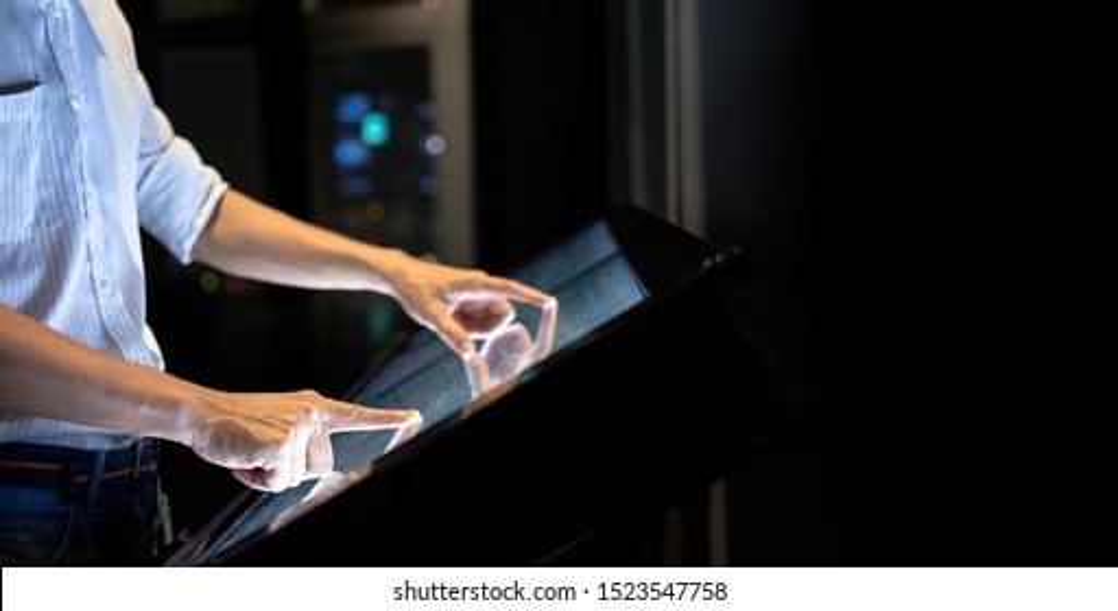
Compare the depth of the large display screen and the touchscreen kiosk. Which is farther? The large display screen lies farther out.
